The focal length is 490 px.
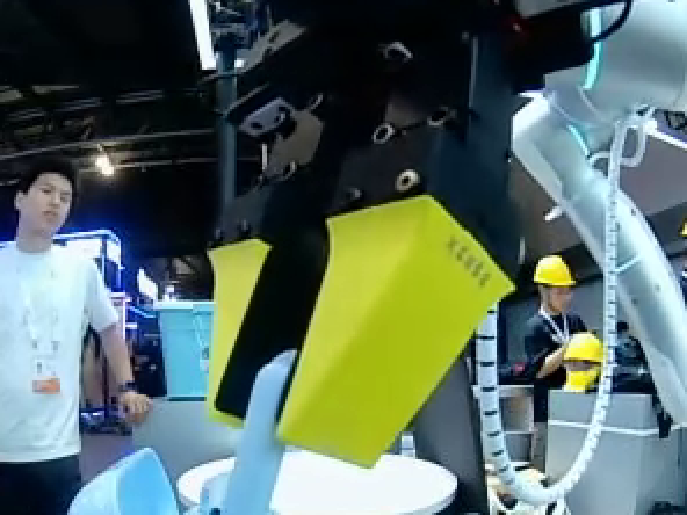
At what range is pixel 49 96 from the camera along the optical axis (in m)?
4.905

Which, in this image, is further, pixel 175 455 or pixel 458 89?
pixel 175 455

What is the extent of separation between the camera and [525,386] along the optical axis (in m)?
2.443

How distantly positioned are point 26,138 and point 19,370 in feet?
18.202

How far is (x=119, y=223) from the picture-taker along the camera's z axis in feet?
18.663

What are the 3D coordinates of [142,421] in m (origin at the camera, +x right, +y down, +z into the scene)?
(-0.560, 0.450, 1.230)

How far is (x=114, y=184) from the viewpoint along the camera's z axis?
5.770 metres

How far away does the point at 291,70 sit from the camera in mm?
128

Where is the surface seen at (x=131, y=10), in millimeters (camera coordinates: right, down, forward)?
(-1738, -2429, 3849)

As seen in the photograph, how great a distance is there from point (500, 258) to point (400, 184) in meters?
0.019

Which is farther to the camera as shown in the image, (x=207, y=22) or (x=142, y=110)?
(x=142, y=110)

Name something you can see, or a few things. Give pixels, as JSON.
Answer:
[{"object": "pale earbud", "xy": [256, 437]}]

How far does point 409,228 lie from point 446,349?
2.0 cm

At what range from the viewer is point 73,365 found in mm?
1083

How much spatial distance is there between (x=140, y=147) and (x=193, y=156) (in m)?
0.699

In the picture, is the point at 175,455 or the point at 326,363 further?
the point at 175,455

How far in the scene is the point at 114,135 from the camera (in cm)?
535.4

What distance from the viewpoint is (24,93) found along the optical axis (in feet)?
15.261
